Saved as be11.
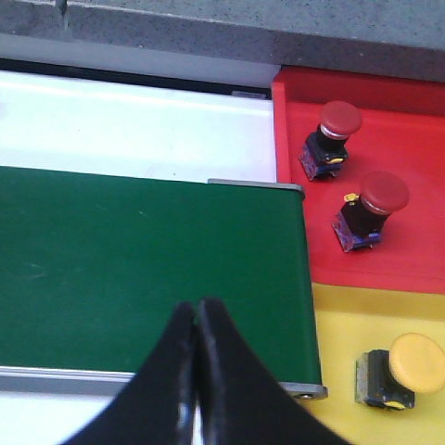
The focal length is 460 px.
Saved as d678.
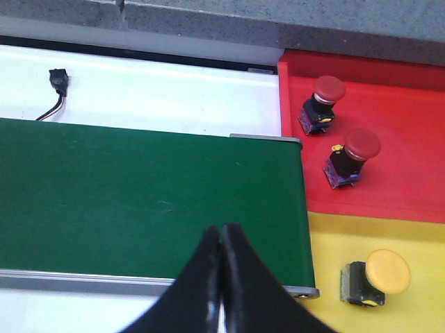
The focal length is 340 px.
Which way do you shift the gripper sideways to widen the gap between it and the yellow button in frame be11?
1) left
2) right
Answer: 1) left
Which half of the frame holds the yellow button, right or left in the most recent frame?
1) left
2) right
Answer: 2) right
